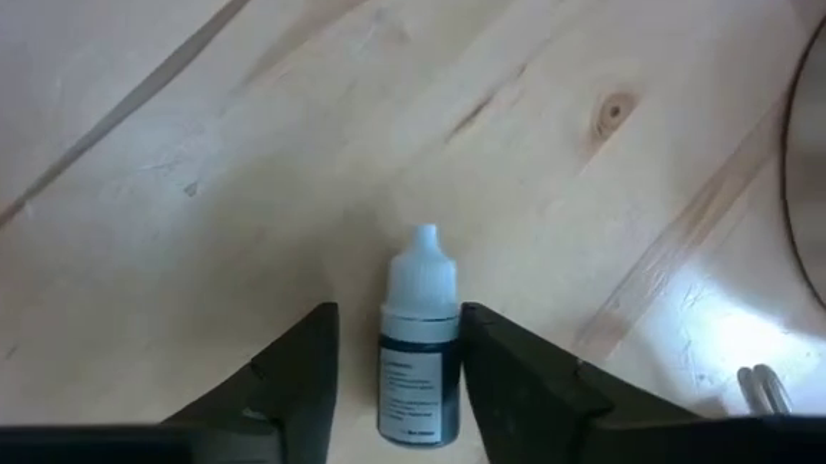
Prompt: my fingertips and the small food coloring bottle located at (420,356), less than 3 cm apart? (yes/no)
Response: yes

